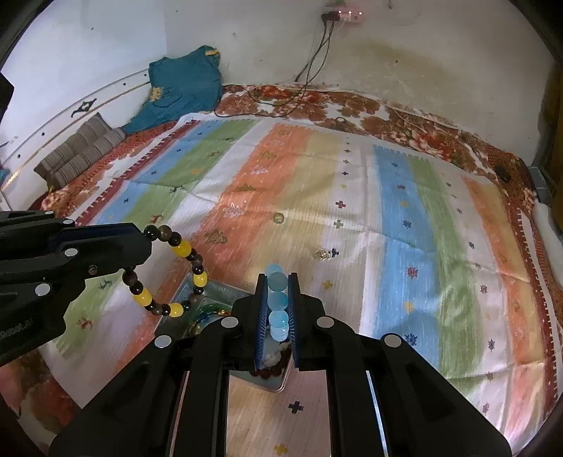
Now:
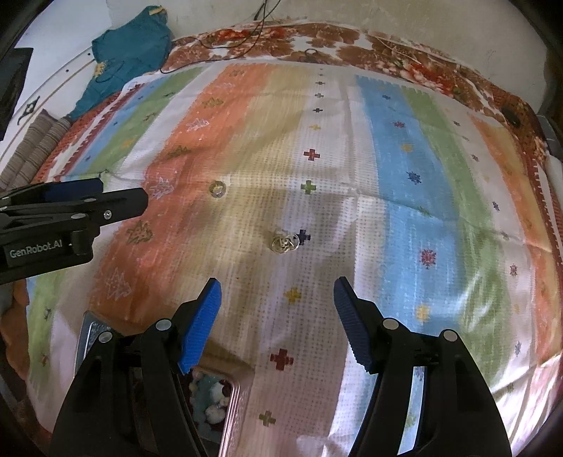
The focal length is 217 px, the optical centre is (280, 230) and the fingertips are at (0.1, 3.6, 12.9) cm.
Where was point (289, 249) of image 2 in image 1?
[325, 259]
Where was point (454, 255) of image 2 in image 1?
[431, 273]
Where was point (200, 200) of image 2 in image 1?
[265, 223]
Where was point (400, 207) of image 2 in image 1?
[394, 241]
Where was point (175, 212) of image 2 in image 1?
[246, 229]
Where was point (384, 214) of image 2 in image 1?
[384, 244]
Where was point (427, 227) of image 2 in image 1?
[412, 254]
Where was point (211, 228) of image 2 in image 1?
[274, 242]
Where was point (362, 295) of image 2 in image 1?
[369, 289]
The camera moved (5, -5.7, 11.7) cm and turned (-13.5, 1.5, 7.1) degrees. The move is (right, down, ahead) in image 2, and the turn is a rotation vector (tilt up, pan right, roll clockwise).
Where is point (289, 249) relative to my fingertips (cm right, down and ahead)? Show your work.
In image 1: (325, 259)
Lens distortion: small
With the camera's turn undone = (325, 259) rotated by (13.5, -1.5, -7.1) degrees = (319, 202)
Parallax in y = 202 - 249 = -47 px
Pixels from centre = 202 - 230 = -28 px
Depth = (focal length × move down - pixels from centre × move ahead) / parallax = (217 × (-5.7) - (-28) × 11.7) / (-47) = (-1236.9 - (-327.6)) / (-47) = -909.3 / (-47) = 19.3 cm
Right of the camera = (x - centre x) × depth / focal length = (289 - 280) × 19.3 / 217 = 0.8 cm
Down from the camera = (y - centre y) × depth / focal length = (249 - 230) × 19.3 / 217 = 1.7 cm
Offset = (right, down, depth) - fingertips = (0.8, 1.7, 19.3) - (0.1, 3.6, 12.9) = (0.7, -1.9, 6.4) cm
Would closing now pinch that exact spot? no
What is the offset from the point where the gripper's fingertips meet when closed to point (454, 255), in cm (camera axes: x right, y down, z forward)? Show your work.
In image 1: (431, 273)
Lens distortion: significant, but it mostly cancels in the depth
With the camera's turn undone = (431, 273) rotated by (13.5, -1.5, -7.1) degrees = (422, 203)
Parallax in y = 203 - 255 = -52 px
Pixels from centre = 203 - 230 = -27 px
Depth = (focal length × move down - pixels from centre × move ahead) / parallax = (217 × (-5.7) - (-27) × 11.7) / (-52) = (-1236.9 - (-315.9)) / (-52) = -921 / (-52) = 17.7 cm
Right of the camera ≈ 18.6 cm
Down from the camera ≈ 2.7 cm
Offset = (right, down, depth) - fingertips = (18.6, 2.7, 17.7) - (0.1, 3.6, 12.9) = (18.5, -0.9, 4.8) cm
Would closing now pinch that exact spot? no
